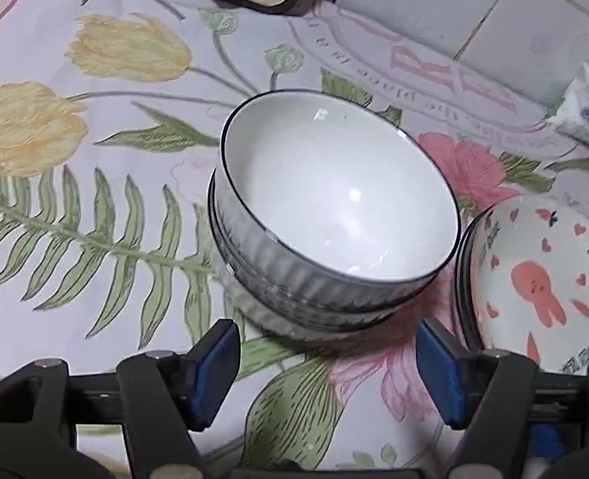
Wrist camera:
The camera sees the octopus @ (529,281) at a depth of 34 centimetres.
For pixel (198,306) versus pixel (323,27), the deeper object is pixel (323,27).
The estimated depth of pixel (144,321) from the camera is 26 centimetres.
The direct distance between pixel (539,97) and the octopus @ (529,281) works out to 31 centimetres.
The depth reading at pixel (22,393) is 9 centimetres.
